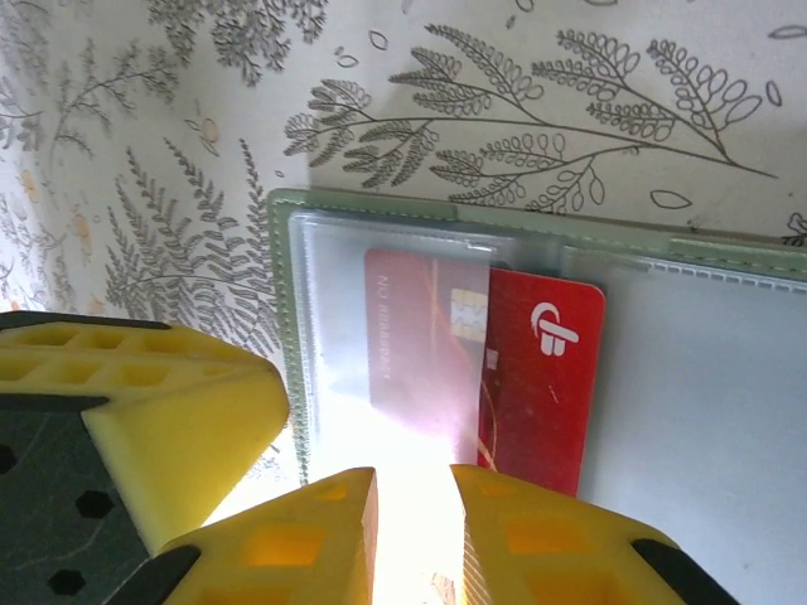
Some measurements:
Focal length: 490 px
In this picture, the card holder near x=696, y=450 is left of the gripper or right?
right
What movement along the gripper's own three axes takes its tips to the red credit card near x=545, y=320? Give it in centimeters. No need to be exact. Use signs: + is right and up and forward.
(+3, +3, +1)
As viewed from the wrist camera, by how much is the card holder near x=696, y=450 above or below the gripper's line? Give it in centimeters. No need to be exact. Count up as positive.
+1
